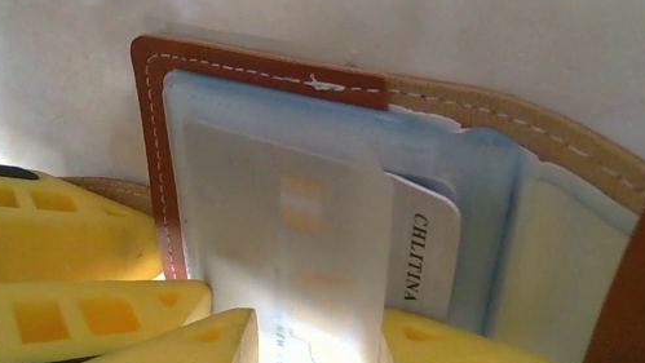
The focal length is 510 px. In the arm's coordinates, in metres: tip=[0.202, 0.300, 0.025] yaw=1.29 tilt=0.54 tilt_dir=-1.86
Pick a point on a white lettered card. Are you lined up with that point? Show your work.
White lettered card: pixel (428, 257)
Going straight down, the gripper lands at: (329, 312)
Error right in the image ~ 0.018 m
Error up in the image ~ 0.019 m
Image right, in the arm's axes = (cos(yaw), sin(yaw)) = (cos(1.29), sin(1.29)) = (0.277, 0.961)
Image up, in the arm's axes = (-sin(yaw), cos(yaw)) = (-0.961, 0.277)
Move = error right * image right + error up * image up = 0.018 * (0.277, 0.961) + 0.019 * (-0.961, 0.277) = (-0.013, 0.023) m
New position = tip + move = (0.202, 0.300) + (-0.013, 0.023) = (0.189, 0.323) m
Distance to move = sqrt((-0.013)**2 + 0.023**2) = 0.026 m
Lined up (within 0.02 m)? 0.026 >= 0.02, so no
